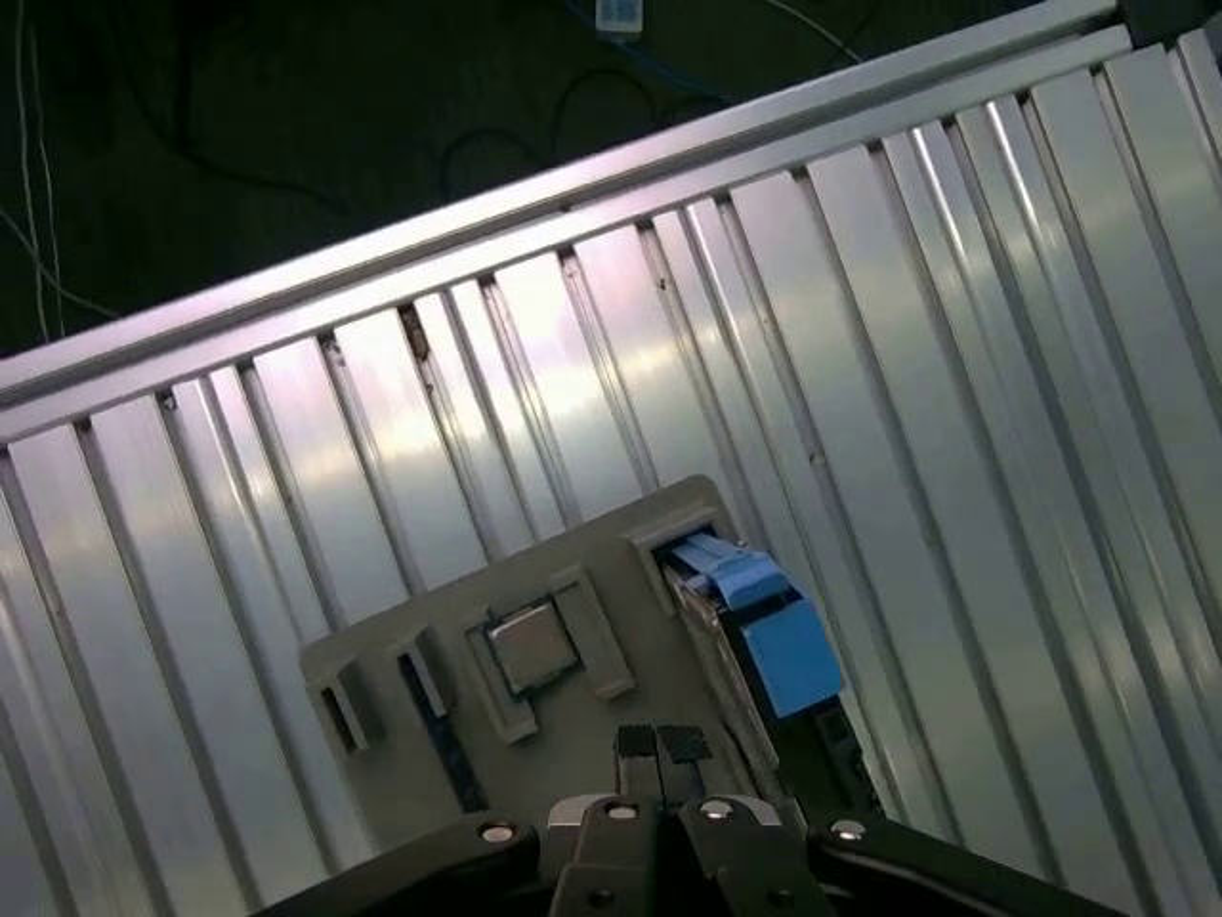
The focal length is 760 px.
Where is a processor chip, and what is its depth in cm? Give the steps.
Location: (533, 646)
Endpoints: (516, 614), (549, 683)
Size in pixels = sqrt((549 - 516)^2 + (683 - 614)^2) = 76 px
Actual size: about 3.4 cm
Depth = focal length * actual size / size in pixels = 760 * 3.4 / 76 = 34.0 cm
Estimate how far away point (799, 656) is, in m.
0.199
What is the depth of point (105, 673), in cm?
34.7
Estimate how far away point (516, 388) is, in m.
0.358
